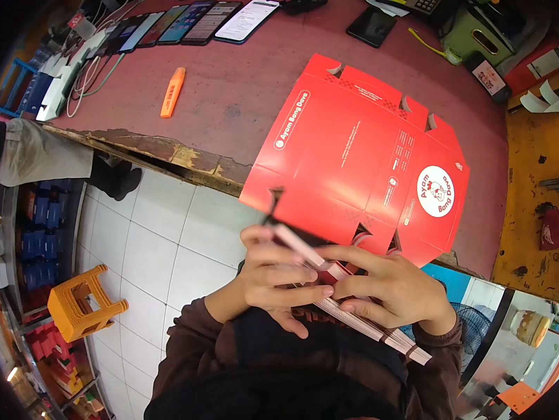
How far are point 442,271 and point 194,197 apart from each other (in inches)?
57.10

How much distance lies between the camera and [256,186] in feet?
0.947

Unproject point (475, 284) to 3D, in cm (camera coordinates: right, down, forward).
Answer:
(144.5, 53.7, 101.4)

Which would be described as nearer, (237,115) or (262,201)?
(262,201)

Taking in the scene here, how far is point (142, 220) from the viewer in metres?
1.114

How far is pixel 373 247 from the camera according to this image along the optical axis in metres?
0.282

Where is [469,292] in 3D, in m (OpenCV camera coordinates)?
(1.366, 0.588, 1.009)

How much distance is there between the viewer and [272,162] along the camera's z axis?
0.291m

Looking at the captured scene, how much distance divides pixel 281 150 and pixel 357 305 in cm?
21.7

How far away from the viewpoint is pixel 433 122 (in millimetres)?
289

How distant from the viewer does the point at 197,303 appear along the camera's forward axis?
30.2cm

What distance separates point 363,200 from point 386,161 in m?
0.074

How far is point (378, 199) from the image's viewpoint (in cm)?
28.3

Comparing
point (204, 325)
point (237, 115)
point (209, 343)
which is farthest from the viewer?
point (237, 115)

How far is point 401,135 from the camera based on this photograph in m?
0.287

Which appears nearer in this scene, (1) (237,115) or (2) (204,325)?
(2) (204,325)

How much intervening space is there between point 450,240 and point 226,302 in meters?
0.376

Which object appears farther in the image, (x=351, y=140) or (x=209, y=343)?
(x=351, y=140)

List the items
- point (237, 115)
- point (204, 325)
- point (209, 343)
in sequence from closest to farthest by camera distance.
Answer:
point (209, 343) < point (204, 325) < point (237, 115)

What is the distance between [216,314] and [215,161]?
0.230 metres

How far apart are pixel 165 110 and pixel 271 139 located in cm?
20.8

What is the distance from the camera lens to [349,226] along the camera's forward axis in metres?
0.284

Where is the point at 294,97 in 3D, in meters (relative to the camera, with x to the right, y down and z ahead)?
(0.019, -0.170, 0.294)
